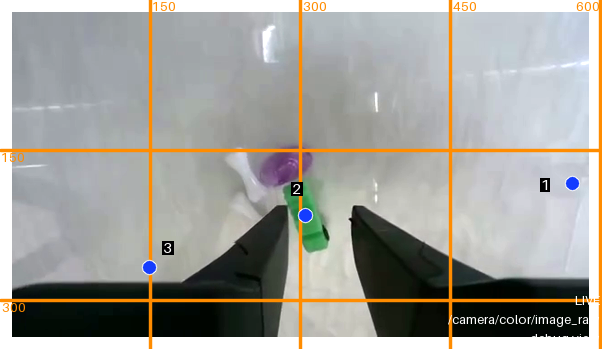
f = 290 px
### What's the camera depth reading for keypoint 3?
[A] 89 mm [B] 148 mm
[B]

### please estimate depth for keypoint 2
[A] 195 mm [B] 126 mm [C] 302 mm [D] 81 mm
[B]

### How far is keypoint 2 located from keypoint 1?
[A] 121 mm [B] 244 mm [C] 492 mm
[A]

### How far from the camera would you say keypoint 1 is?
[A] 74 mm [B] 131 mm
[B]

